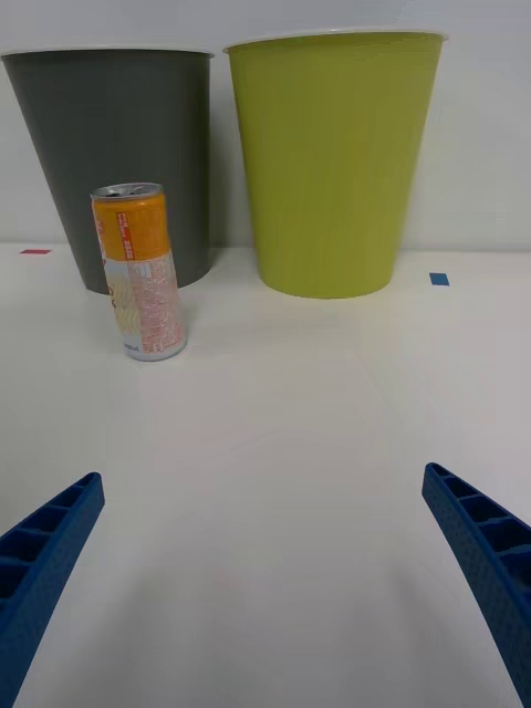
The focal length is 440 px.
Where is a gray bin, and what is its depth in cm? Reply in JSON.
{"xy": [116, 156], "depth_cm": 40.4}
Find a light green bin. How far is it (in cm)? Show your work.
Pixel: (334, 160)
Edge pixels: (334, 35), (350, 296)
Span in pixels = √((350 − 334)² + (296 − 35)²) = 261 px
Actual span ≈ 22.9 cm
Depth = focal length × actual span ÷ span in pixels = 440 × 22.9 ÷ 261 = 38.6 cm
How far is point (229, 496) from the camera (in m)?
0.241
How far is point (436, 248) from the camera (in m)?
0.591
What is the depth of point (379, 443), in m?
0.273
